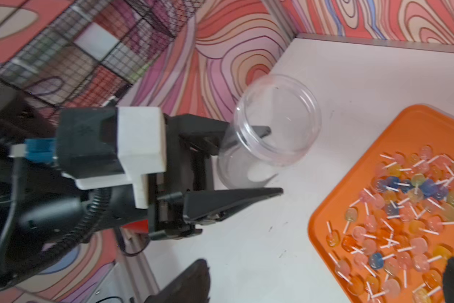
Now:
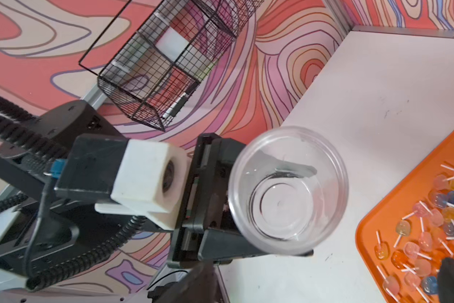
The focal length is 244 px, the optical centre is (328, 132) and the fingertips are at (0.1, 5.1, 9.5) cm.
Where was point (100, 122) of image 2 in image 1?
[33, 112]
